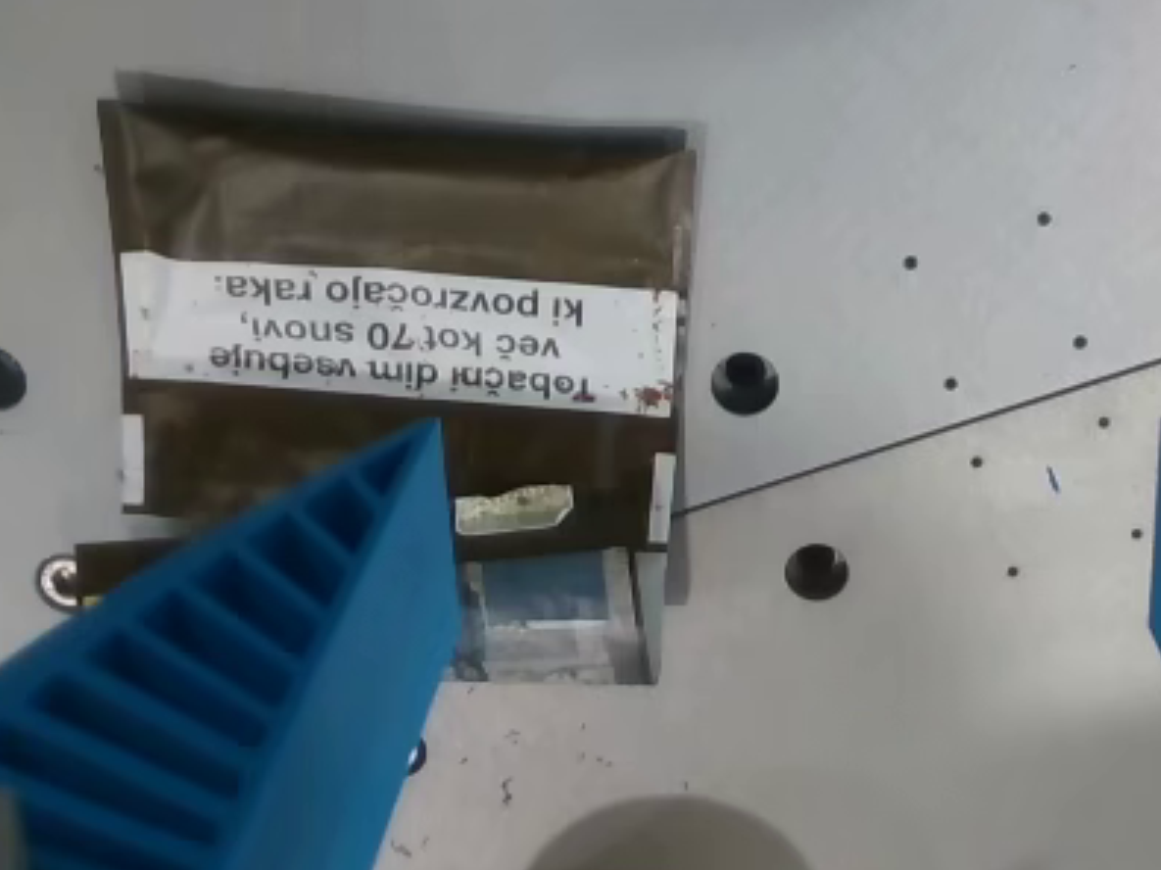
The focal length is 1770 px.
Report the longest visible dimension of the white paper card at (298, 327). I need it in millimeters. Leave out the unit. 141
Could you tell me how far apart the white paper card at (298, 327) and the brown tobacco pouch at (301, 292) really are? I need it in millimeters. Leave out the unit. 10
